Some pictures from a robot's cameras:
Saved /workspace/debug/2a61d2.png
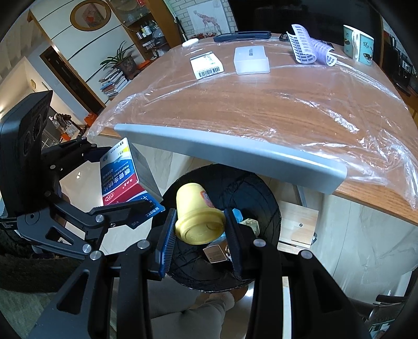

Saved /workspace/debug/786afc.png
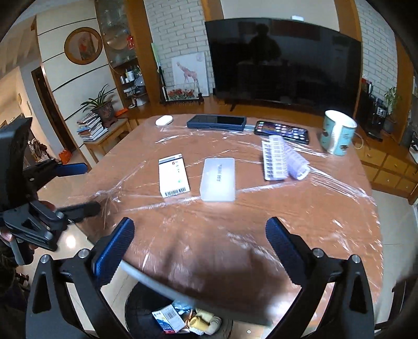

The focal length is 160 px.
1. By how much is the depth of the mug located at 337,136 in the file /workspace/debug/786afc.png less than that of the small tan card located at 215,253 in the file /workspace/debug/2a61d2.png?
4.4 inches
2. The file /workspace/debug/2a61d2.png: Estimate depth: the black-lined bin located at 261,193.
11.1 inches
